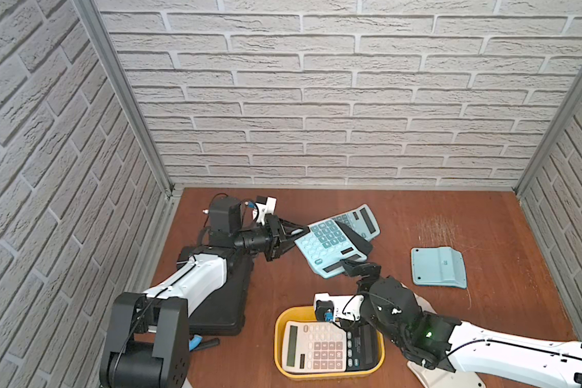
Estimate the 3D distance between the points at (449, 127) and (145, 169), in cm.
92.3
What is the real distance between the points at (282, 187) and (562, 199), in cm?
84.5
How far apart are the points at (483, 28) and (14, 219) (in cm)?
104.7
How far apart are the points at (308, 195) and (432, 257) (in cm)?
44.0
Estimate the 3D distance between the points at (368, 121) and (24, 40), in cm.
78.1
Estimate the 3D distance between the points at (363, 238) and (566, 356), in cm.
64.3
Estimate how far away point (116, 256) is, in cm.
97.9
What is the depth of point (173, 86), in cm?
99.4
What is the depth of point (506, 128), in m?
1.095
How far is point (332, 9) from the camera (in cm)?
84.3
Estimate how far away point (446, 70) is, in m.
0.956
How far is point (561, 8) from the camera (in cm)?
84.2
